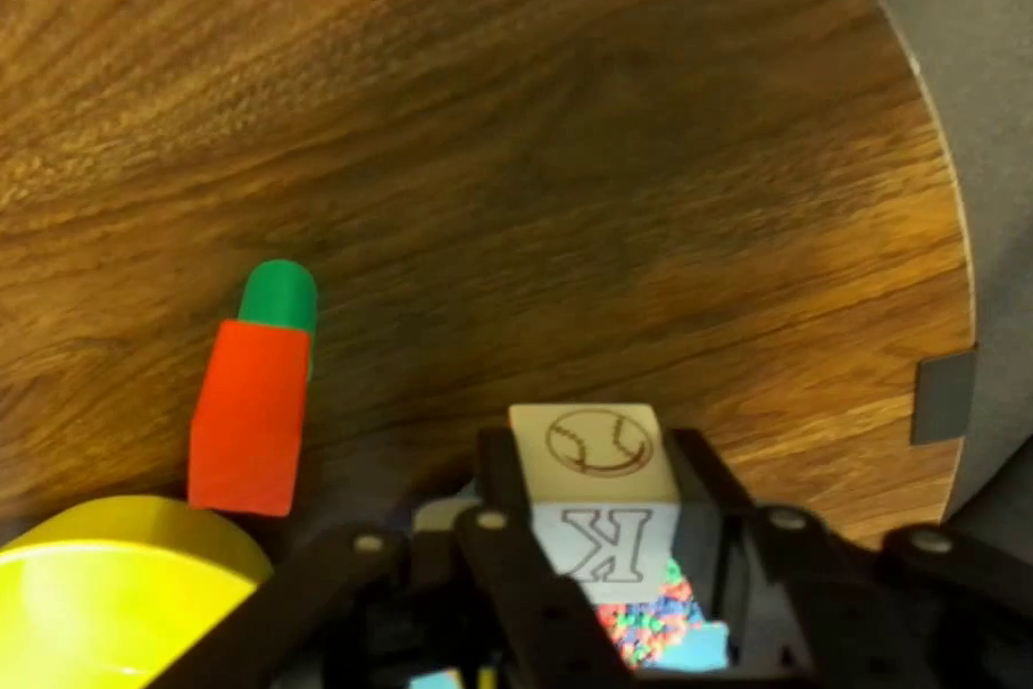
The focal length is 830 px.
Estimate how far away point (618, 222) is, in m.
0.328
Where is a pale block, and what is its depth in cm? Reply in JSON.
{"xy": [599, 496], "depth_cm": 15.2}
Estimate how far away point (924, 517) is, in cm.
43.0
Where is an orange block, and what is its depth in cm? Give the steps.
Pixel: (252, 420)
Edge pixels: (194, 411), (302, 424)
Span in pixels = √((302 − 194)² + (424 − 411)²) = 109 px
Real span ≈ 3.0 cm
Depth = focal length × real span ÷ span in pixels = 830 × 3.0 ÷ 109 = 22.8 cm
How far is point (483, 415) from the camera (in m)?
0.374
